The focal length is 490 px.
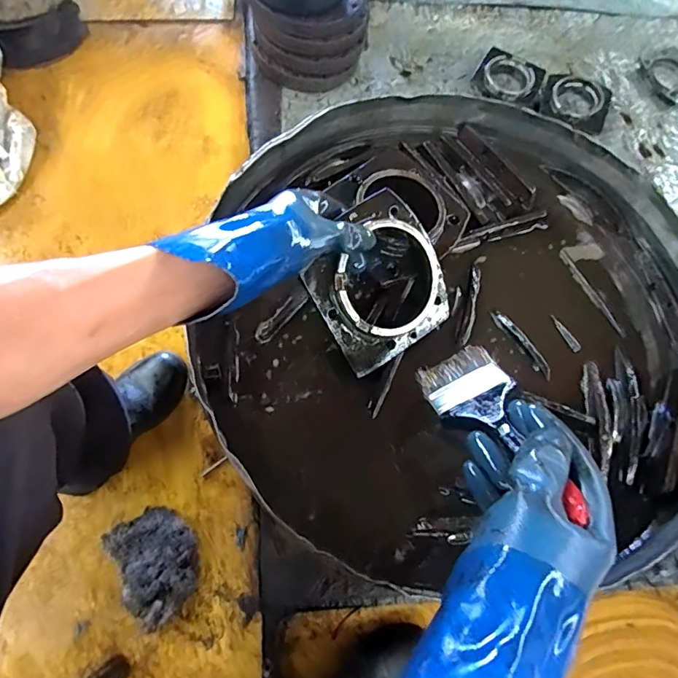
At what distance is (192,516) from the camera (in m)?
0.813

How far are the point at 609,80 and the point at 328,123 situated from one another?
96.5 cm

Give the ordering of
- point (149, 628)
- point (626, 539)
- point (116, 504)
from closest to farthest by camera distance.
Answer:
point (626, 539)
point (149, 628)
point (116, 504)

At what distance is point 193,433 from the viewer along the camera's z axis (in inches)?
34.00

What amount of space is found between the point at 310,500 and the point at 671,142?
1211 millimetres

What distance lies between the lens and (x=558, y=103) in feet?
3.923

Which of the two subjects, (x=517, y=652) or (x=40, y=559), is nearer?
(x=517, y=652)

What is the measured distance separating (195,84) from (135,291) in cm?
99.1

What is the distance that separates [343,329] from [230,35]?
3.608ft

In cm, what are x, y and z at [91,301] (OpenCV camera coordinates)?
(-17.7, -2.7, 34.9)

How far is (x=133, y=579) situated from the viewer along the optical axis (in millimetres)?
723

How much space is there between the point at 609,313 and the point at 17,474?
0.631m

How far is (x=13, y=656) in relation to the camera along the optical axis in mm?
712

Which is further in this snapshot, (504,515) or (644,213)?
(644,213)

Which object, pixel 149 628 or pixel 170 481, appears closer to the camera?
pixel 149 628

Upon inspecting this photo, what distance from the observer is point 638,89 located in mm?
1203

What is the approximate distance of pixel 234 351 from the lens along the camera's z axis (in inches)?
21.21

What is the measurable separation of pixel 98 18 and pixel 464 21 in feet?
3.030

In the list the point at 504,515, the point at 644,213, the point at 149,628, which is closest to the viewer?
the point at 504,515

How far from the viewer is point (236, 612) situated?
763mm

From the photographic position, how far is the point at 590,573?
0.276 m

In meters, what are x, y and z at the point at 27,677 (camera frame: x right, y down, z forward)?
(-0.449, 0.488, 0.703)

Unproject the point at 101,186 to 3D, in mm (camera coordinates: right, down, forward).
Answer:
(-525, -336, 1080)
